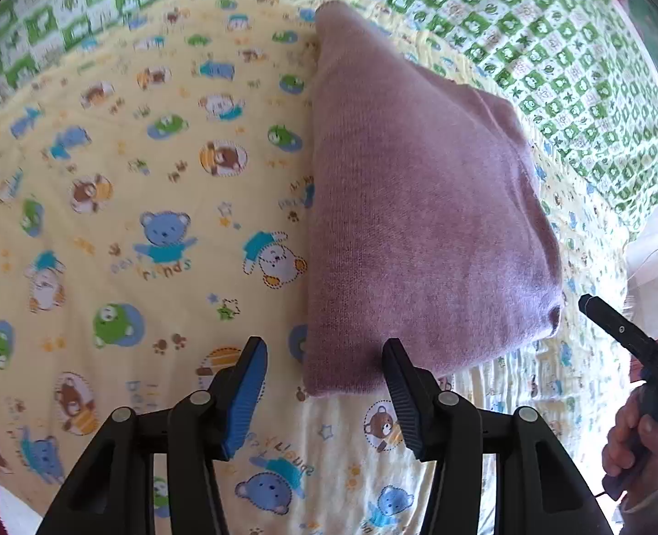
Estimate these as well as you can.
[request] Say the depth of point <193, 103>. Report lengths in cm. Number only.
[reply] 18.0
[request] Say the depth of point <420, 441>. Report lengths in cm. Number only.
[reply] 6.5
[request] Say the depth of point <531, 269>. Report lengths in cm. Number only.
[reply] 18.5
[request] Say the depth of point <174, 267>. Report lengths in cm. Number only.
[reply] 13.9
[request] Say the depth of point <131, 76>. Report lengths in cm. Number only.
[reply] 16.1
